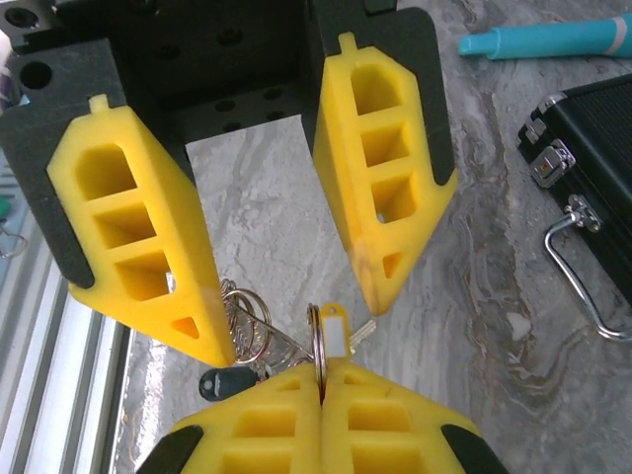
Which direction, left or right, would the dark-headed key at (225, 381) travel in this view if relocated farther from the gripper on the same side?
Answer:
left
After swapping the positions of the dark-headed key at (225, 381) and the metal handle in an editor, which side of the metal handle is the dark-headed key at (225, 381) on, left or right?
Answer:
right
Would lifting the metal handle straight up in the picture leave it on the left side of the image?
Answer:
no
